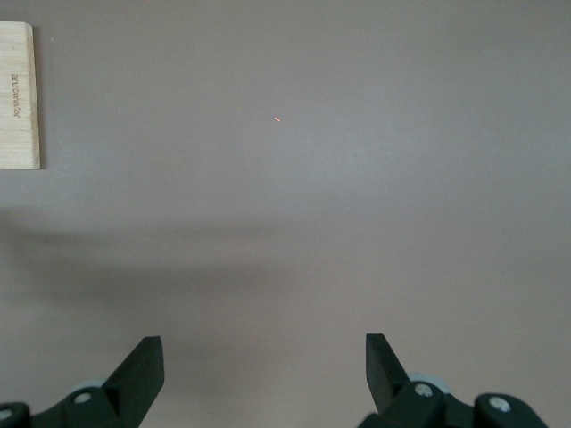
Measured from the camera, the point at (327, 165) is 596 mm away.
As far as I can tell, the point at (321, 296) is 616 mm from the camera.
The picture puts the point at (244, 90) at a depth of 584 mm.
